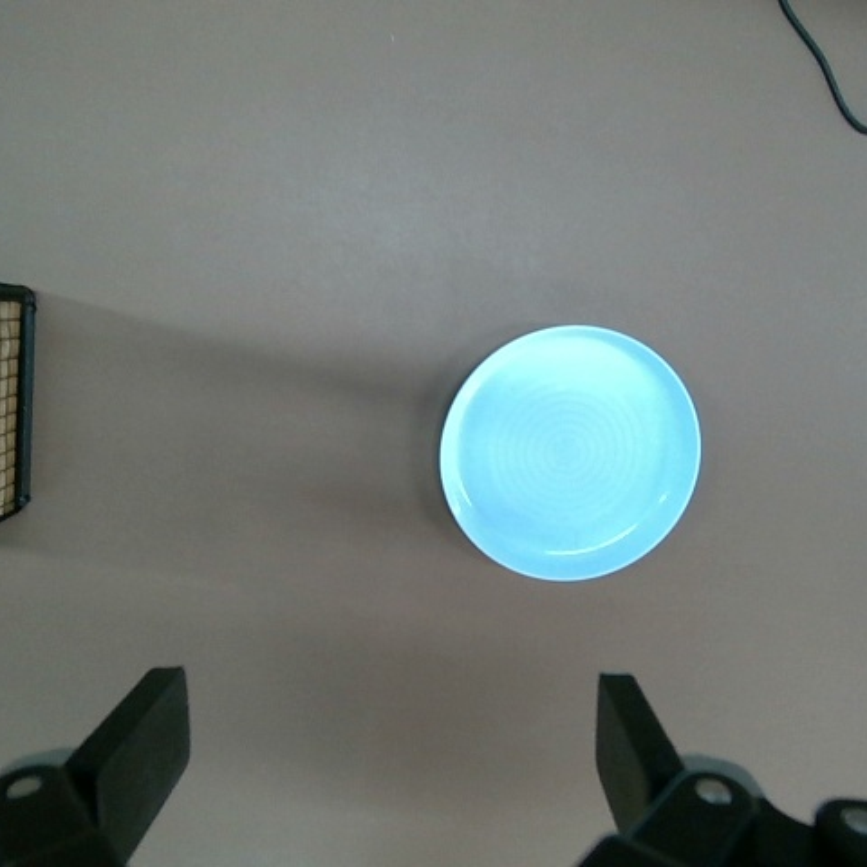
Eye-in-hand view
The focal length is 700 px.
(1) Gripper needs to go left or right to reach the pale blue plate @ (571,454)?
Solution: Right.
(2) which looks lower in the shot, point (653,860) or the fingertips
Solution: Point (653,860).
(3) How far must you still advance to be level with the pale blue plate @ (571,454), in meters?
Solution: 0.349 m.
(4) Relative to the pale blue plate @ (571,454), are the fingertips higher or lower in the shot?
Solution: Lower.
